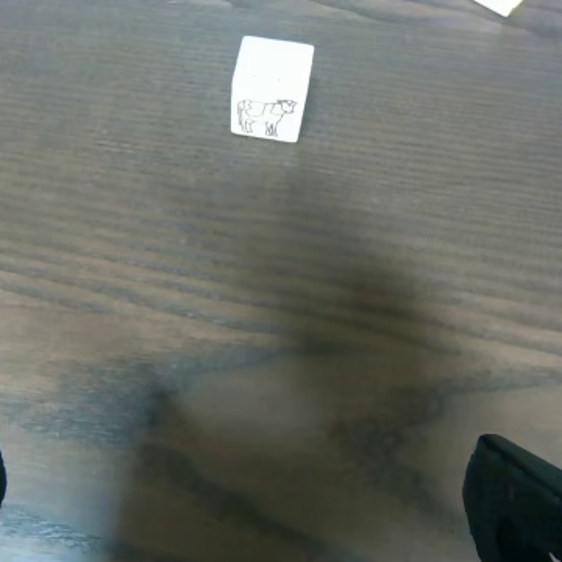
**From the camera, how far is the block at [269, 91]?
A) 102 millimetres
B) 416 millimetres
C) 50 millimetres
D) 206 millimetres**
D

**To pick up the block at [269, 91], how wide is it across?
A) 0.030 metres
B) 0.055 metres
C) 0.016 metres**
A

